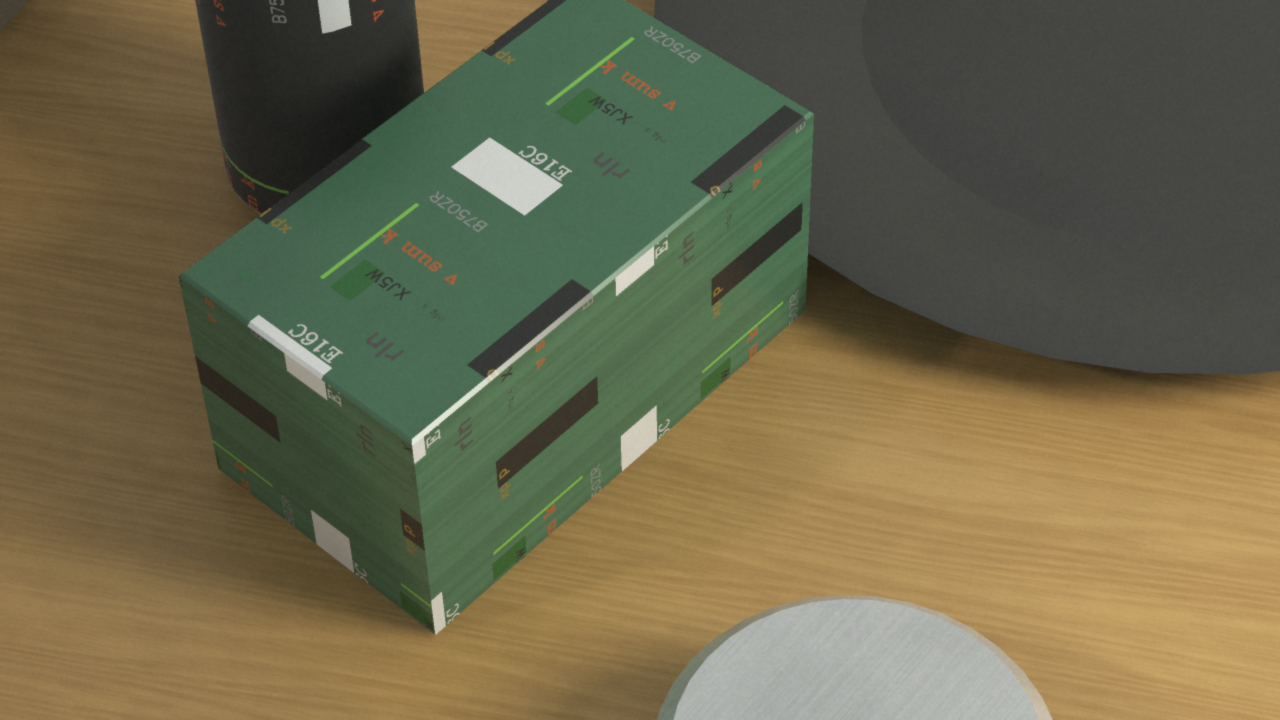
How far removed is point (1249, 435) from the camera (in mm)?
673

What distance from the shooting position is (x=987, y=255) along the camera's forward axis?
69.8cm

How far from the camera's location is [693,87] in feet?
2.143

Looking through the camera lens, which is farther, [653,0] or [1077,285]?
[653,0]

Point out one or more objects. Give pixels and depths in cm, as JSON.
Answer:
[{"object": "box", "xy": [503, 297], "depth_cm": 61.2}]

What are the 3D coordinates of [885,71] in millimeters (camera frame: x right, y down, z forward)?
(65, -77, 751)

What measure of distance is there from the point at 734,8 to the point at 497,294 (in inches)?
6.70

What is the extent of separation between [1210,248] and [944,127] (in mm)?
77

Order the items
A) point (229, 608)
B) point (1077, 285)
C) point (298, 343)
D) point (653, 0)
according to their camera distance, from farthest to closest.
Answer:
point (653, 0) → point (1077, 285) → point (229, 608) → point (298, 343)

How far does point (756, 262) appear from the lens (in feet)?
2.182

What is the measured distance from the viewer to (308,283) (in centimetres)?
61.5

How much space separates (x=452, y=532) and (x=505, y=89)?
107 millimetres

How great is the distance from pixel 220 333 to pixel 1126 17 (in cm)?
27.9

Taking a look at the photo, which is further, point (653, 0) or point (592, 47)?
point (653, 0)

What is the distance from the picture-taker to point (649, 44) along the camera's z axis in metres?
0.663

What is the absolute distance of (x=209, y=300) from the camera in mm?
615

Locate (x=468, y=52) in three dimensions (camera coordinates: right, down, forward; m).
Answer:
(-0.046, -0.083, 0.764)

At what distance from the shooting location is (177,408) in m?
0.684
